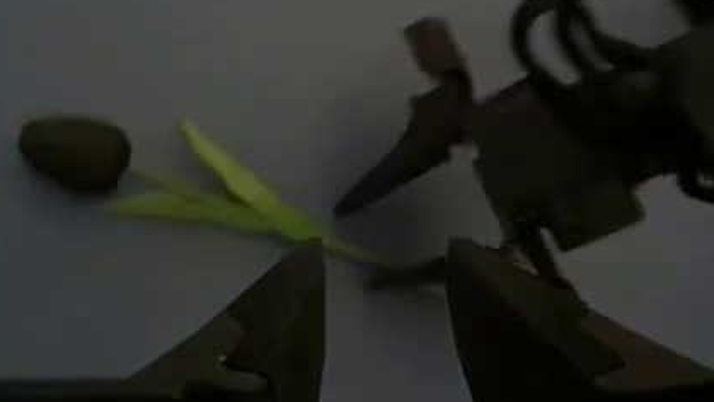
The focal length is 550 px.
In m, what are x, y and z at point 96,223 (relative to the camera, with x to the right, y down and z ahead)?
(-0.122, 0.011, 0.255)

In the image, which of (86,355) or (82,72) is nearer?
(86,355)

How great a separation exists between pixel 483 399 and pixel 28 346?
212 millimetres

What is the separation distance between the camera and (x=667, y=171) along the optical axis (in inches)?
8.21

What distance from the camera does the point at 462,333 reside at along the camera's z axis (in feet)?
0.311

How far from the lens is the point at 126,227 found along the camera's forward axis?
0.261 m

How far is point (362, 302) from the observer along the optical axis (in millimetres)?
307

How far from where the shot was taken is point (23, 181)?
0.809ft

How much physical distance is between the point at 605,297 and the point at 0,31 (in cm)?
40.5

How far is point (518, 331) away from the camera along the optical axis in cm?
7.3

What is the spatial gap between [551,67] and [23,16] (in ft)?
1.235

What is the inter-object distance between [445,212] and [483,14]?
0.596 feet

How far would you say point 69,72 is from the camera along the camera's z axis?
27.1cm

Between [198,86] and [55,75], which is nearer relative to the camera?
[55,75]

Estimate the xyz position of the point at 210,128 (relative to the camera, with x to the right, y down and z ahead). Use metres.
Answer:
(-0.080, -0.040, 0.297)

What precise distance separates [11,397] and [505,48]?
442 mm

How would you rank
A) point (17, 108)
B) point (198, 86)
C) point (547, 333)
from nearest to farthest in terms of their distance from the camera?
point (547, 333)
point (17, 108)
point (198, 86)

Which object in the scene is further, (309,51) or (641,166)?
(309,51)

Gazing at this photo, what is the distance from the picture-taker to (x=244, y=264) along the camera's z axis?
282mm

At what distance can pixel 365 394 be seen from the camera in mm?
292

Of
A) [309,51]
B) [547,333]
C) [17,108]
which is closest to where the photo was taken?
[547,333]

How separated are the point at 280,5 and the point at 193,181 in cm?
13.5

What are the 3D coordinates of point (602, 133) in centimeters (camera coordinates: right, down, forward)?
(9.5, -2.6, 21.4)
